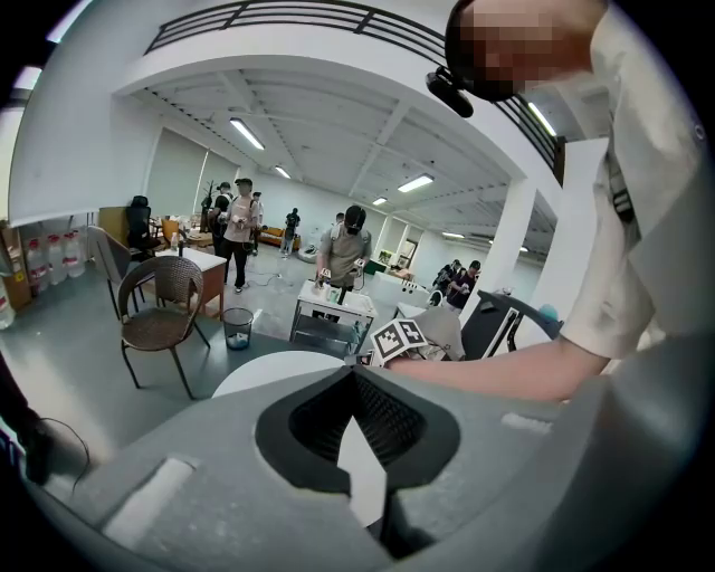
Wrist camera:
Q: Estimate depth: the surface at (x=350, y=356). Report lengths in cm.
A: Approximately 37.4 cm.
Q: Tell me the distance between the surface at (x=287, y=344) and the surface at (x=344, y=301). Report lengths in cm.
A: It comes to 66.2 cm.
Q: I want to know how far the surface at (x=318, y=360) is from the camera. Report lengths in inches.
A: Maybe 21.7 in.
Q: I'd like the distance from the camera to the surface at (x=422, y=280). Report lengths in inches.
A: Looks like 197.4 in.
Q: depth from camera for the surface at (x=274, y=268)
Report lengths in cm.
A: The depth is 382.9 cm.
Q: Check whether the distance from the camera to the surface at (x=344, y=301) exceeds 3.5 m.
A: No
